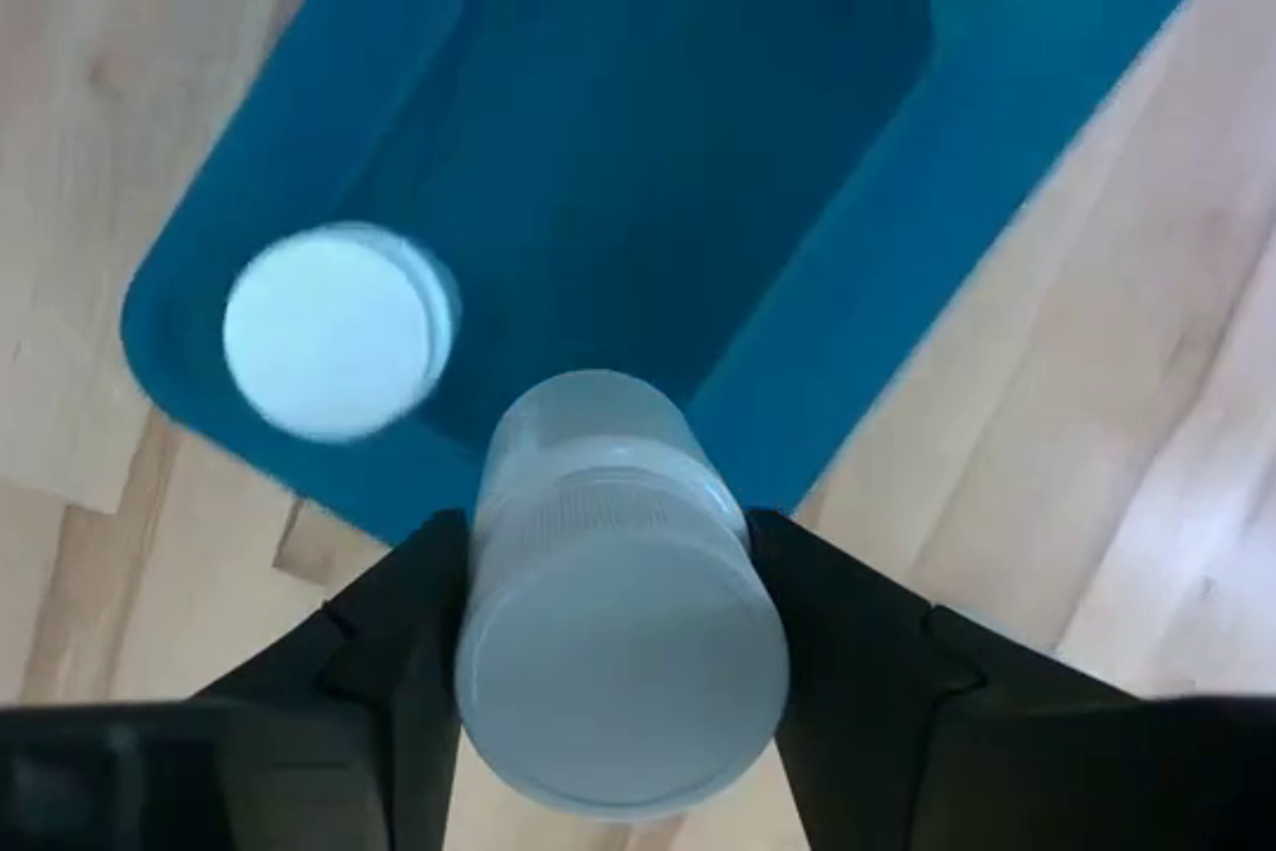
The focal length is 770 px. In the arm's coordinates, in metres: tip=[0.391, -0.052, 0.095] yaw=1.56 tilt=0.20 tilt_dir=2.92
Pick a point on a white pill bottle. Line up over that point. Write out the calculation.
White pill bottle: pixel (610, 618)
Spot straight below the gripper: (620, 553)
Error right in the image ~ -0.005 m
Error up in the image ~ 0.004 m
Image right, in the arm's axes = (cos(yaw), sin(yaw)) = (cos(1.56), sin(1.56)) = (0.011, 1.000)
Image up, in the arm's axes = (-sin(yaw), cos(yaw)) = (-1.000, 0.011)
Move = error right * image right + error up * image up = -0.005 * (0.011, 1.000) + 0.004 * (-1.000, 0.011) = (-0.004, -0.005) m
Target = tip + move = (0.391, -0.052) + (-0.004, -0.005) = (0.387, -0.057) m
Length of the move = sqrt((-0.004)**2 + (-0.005)**2) = 0.006 m
Already lined up (within 0.02 m)? 0.006 < 0.02, so yes
